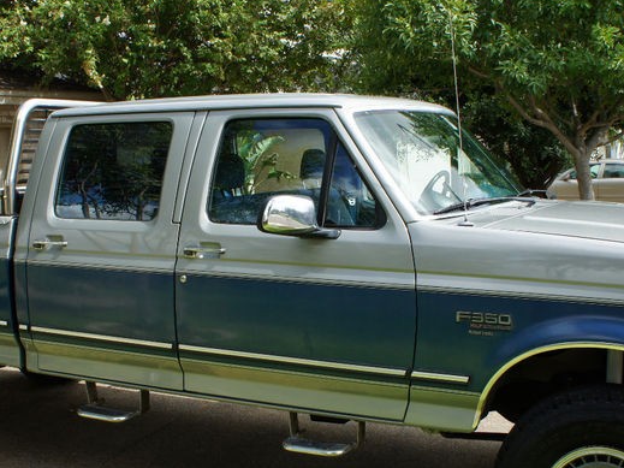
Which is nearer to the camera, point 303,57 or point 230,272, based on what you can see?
point 230,272

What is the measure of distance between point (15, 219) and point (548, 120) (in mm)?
7787

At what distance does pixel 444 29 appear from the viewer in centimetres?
1001

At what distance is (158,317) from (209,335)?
33 cm

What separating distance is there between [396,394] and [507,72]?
647 cm

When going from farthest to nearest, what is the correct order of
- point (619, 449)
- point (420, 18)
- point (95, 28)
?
point (95, 28) → point (420, 18) → point (619, 449)

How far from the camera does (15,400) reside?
7515mm

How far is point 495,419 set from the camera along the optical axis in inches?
271

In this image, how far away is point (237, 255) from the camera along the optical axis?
15.4 ft

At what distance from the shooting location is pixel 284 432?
6545 millimetres

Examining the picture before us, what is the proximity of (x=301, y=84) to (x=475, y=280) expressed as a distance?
10.5 metres

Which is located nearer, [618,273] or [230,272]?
[618,273]

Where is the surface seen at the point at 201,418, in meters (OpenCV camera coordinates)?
(-0.83, 1.38, 6.87)

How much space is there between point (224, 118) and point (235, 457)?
2.32 m

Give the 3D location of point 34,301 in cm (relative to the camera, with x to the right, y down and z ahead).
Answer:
(-161, 39, 534)

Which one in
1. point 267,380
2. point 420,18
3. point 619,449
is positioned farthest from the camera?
point 420,18

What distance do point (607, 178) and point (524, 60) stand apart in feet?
51.6

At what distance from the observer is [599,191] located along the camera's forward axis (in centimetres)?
2482

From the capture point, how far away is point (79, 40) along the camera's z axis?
12.2 meters

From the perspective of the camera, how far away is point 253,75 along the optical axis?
43.6 feet

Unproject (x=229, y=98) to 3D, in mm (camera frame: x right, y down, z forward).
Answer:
(-452, -736, 5072)

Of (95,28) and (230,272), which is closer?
(230,272)

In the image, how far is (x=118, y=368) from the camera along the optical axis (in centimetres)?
515
